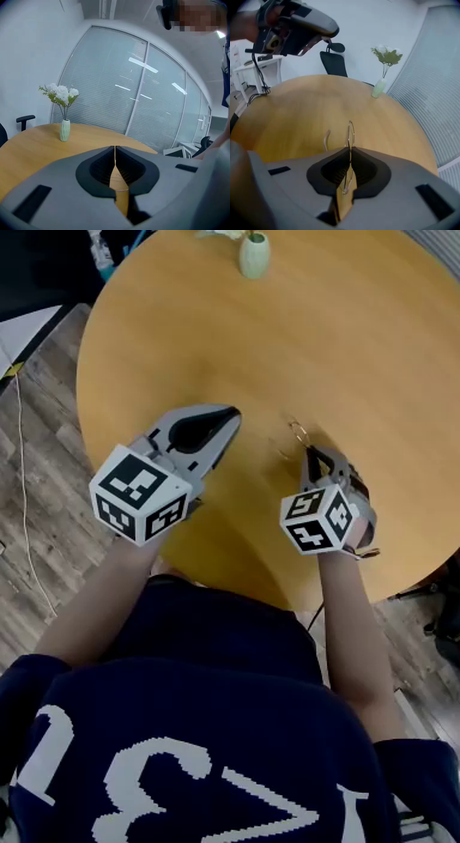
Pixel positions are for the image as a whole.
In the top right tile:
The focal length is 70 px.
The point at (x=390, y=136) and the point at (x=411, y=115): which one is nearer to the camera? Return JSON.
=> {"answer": "point at (x=390, y=136)"}
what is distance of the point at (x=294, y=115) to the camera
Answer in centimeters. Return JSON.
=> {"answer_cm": 16.5}
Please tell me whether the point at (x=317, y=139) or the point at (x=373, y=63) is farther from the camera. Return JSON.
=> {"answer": "point at (x=373, y=63)"}
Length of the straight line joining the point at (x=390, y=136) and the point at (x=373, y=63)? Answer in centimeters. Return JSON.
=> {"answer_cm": 111.5}
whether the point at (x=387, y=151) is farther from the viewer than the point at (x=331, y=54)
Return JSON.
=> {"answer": false}
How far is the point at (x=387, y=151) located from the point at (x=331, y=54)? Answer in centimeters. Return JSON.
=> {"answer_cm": 102.3}
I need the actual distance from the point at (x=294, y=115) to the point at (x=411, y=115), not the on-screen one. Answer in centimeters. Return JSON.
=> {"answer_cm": 90.0}
